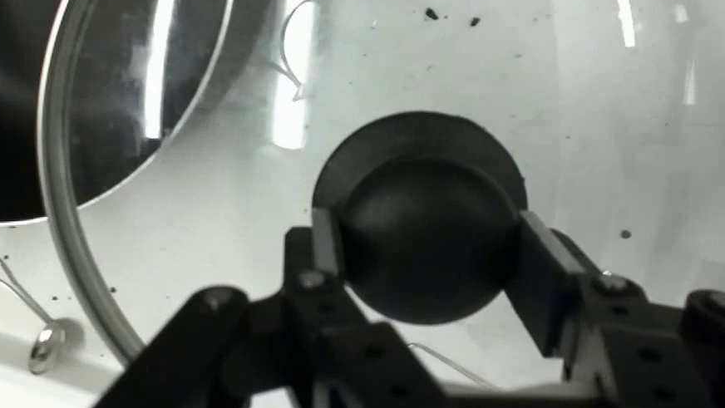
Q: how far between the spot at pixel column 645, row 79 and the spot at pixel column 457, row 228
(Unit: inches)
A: 7.8 in.
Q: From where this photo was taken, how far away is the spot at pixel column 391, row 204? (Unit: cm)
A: 15.7 cm.
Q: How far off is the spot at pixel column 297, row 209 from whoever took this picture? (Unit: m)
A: 0.352 m.
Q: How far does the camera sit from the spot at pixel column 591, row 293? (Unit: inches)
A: 5.1 in.
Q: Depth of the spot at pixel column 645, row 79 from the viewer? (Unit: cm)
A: 30.6 cm.
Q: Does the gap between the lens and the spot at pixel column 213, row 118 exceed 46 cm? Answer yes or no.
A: No.
